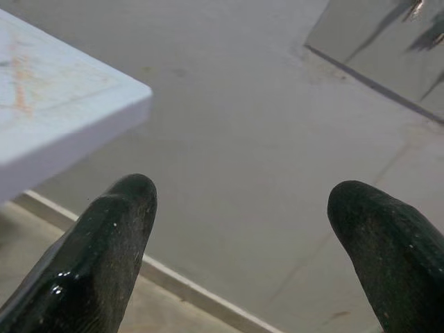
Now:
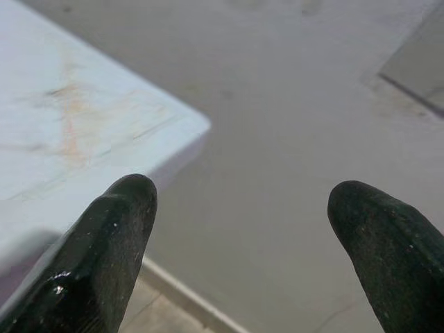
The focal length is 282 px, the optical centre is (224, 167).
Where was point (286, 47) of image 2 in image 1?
[224, 25]
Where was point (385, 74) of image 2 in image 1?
[310, 45]
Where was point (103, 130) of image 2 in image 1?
[48, 92]
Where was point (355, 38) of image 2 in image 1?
[281, 14]
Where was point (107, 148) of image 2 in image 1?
[51, 105]
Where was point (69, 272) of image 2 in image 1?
on the gripper
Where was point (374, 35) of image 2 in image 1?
[296, 10]
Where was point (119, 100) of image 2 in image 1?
[64, 71]
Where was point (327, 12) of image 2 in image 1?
out of view
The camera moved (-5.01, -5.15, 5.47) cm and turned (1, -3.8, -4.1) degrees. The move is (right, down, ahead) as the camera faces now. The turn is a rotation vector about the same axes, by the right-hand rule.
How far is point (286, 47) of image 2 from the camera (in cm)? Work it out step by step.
Match in image 1: (224, 25)
Lens distortion: small
Without the rotation = (224, 25) rotated by (-1, 3.8, 4.1) degrees = (253, 32)
Parallax in x = 253 - 286 = -33 px
Pixels from centre = 253 - 224 = 29 px
Depth = (focal length * move right - pixels from centre * move ahead) / parallax = (282 * (-5.01) - 29 * 5.47) / (-33) = (-1412.82 - 158.63) / (-33) = -1571.45 / (-33) = 47.6 cm
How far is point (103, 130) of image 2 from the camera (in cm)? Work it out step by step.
Match in image 1: (48, 92)
Lens distortion: small
Without the rotation = (48, 92) rotated by (-1, 3.8, 4.1) degrees = (79, 89)
Parallax in y = 89 - 130 = -41 px
Pixels from centre = 89 - 167 = -78 px
Depth = (focal length * move down - pixels from centre * move ahead) / parallax = (282 * (-5.15) - (-78) * 5.47) / (-41) = (-1452.3 - (-426.66)) / (-41) = -1025.64 / (-41) = 25.0 cm
